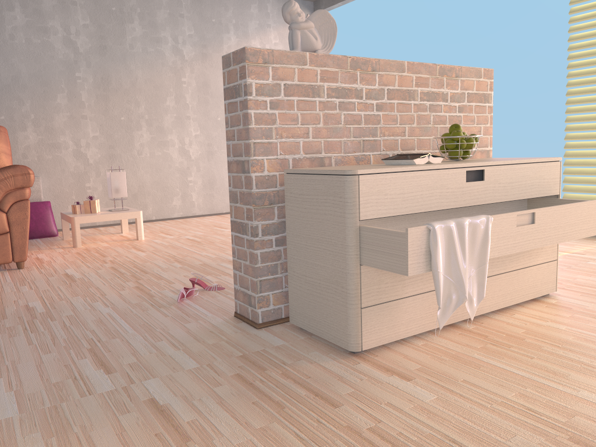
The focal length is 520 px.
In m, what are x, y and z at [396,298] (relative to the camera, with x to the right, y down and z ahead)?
(0.34, 0.26, 1.76)

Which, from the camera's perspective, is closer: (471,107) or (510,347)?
(510,347)

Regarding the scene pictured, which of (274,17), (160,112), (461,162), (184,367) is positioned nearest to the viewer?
(184,367)

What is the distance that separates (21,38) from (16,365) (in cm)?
392

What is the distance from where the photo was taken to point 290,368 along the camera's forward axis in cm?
163

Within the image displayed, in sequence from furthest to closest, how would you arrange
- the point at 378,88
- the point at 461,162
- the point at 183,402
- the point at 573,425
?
the point at 378,88, the point at 461,162, the point at 183,402, the point at 573,425

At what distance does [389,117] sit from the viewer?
89.2 inches

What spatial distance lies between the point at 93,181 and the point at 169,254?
1.97 m

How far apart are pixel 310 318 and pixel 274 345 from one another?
0.53ft

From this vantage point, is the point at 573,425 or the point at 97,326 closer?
the point at 573,425

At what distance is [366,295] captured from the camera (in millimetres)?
1683

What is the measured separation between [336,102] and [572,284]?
4.74 feet

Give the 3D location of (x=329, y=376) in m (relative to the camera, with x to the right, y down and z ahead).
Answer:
(0.09, 0.46, 1.55)

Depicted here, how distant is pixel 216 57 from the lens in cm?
565

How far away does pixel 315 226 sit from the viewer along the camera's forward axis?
1787 millimetres

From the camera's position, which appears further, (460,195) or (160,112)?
(160,112)

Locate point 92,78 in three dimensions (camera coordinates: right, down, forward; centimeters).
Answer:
(-198, -140, 498)

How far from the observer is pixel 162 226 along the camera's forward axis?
5.07m

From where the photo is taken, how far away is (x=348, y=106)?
214 centimetres

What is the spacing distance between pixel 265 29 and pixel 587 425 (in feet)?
18.2

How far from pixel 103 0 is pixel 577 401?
5.17 m

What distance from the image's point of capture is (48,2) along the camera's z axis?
4718mm

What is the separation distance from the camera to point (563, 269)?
2764mm
